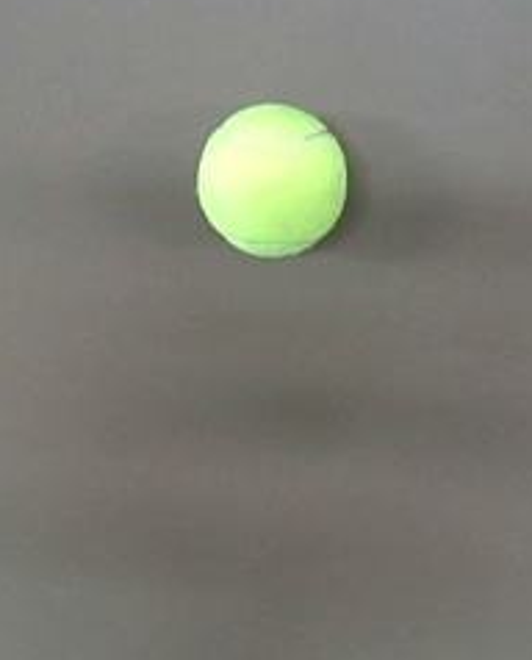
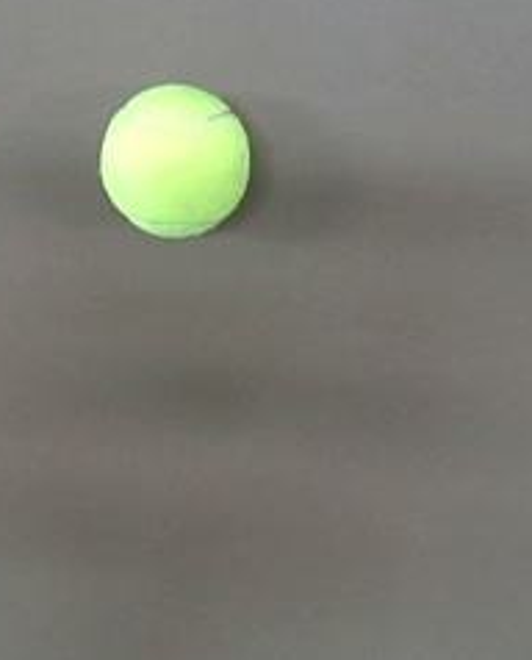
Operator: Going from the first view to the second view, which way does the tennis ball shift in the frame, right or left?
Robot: left
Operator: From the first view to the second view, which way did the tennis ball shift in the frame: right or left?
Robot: left
